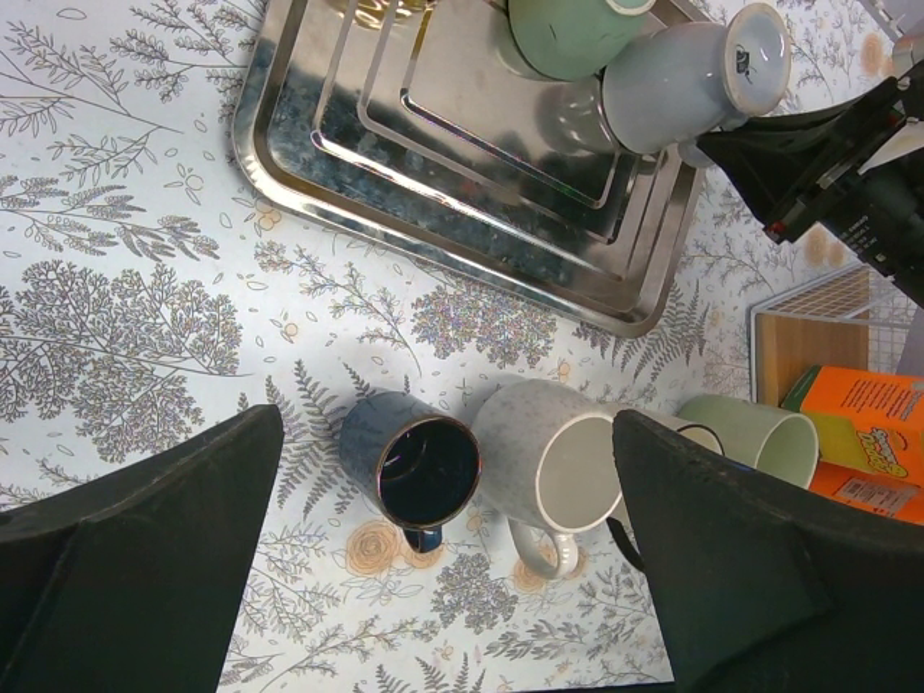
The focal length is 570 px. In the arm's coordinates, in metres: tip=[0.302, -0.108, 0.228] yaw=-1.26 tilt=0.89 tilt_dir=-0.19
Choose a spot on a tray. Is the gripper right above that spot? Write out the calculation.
Tray: at (399, 126)
Going straight down, the gripper lands at: (263, 341)
Offset right in the picture ~ 0.083 m
Offset up in the picture ~ 0.130 m
Picture right, in the arm's axes = (cos(yaw), sin(yaw)) = (cos(-1.26), sin(-1.26)) = (0.306, -0.952)
Picture up, in the arm's axes = (-sin(yaw), cos(yaw)) = (0.952, 0.306)
Move = offset right * picture right + offset up * picture up = 0.083 * (0.306, -0.952) + 0.130 * (0.952, 0.306) = (0.149, -0.039) m
New position = tip + move = (0.302, -0.108) + (0.149, -0.039) = (0.451, -0.147) m
Length of the move = sqrt(0.149**2 + (-0.039)**2) = 0.154 m
Lined up (within 0.02 m)? 0.154 >= 0.02, so no
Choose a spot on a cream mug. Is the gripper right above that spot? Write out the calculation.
Cream mug: at (543, 436)
Going straight down, the gripper lands at: (263, 341)
Offset right in the picture ~ 0.139 m
Offset up in the picture ~ -0.054 m
Picture right, in the arm's axes = (cos(yaw), sin(yaw)) = (cos(-1.26), sin(-1.26)) = (0.306, -0.952)
Picture up, in the arm's axes = (-sin(yaw), cos(yaw)) = (0.952, 0.306)
Move = offset right * picture right + offset up * picture up = 0.139 * (0.306, -0.952) + (-0.054) * (0.952, 0.306) = (-0.009, -0.149) m
New position = tip + move = (0.302, -0.108) + (-0.009, -0.149) = (0.293, -0.257) m
Length of the move = sqrt((-0.009)**2 + (-0.149)**2) = 0.149 m
Lined up (within 0.02 m)? 0.149 >= 0.02, so no
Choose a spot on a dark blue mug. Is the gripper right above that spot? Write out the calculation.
Dark blue mug: at (412, 458)
Going straight down, the gripper lands at: (263, 341)
Offset right in the picture ~ 0.084 m
Offset up in the picture ~ -0.075 m
Picture right, in the arm's axes = (cos(yaw), sin(yaw)) = (cos(-1.26), sin(-1.26)) = (0.306, -0.952)
Picture up, in the arm's axes = (-sin(yaw), cos(yaw)) = (0.952, 0.306)
Move = offset right * picture right + offset up * picture up = 0.084 * (0.306, -0.952) + (-0.075) * (0.952, 0.306) = (-0.046, -0.103) m
New position = tip + move = (0.302, -0.108) + (-0.046, -0.103) = (0.256, -0.211) m
Length of the move = sqrt((-0.046)**2 + (-0.103)**2) = 0.113 m
Lined up (within 0.02 m)? 0.113 >= 0.02, so no
